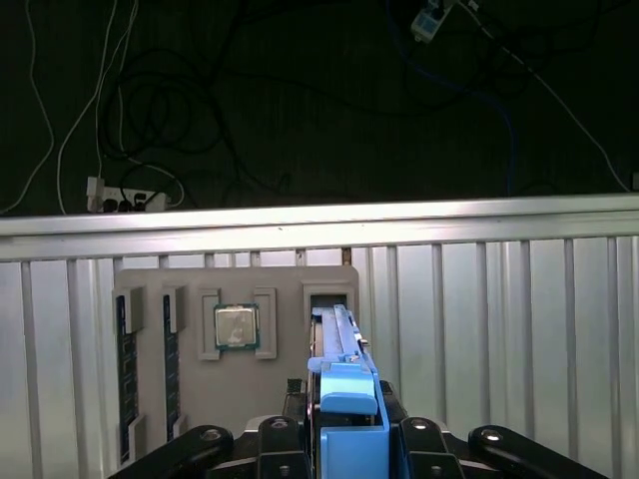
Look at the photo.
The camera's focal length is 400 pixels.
[INFO] depth of the surface at x=228, y=133: 46.0 inches
[INFO] the surface at x=192, y=62/the grey holder tray located at x=285, y=284 farther from lens: the surface at x=192, y=62
[INFO] nearer the camera, the processor chip located at x=237, y=326 or the disk located at x=337, y=334: the disk
[INFO] camera range to the surface at x=481, y=358: 13.9 inches
